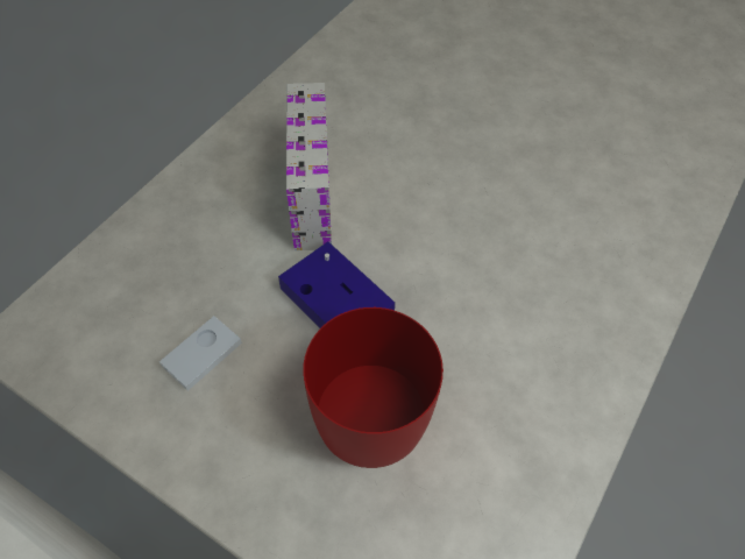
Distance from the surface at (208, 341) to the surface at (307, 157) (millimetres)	340
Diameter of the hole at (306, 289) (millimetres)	21
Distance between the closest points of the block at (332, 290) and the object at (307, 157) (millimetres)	11
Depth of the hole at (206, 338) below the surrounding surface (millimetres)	9
